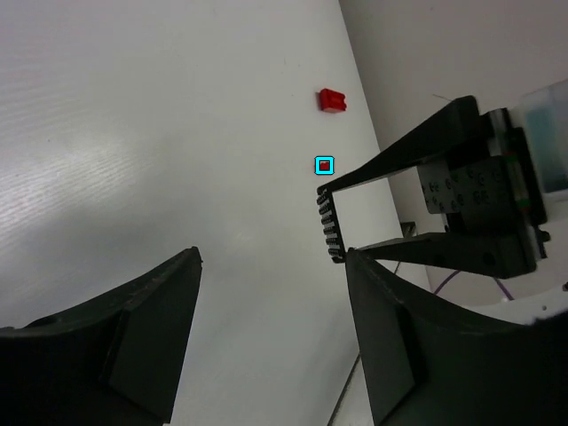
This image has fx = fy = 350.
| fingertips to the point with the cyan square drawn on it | 40.0 centimeters |
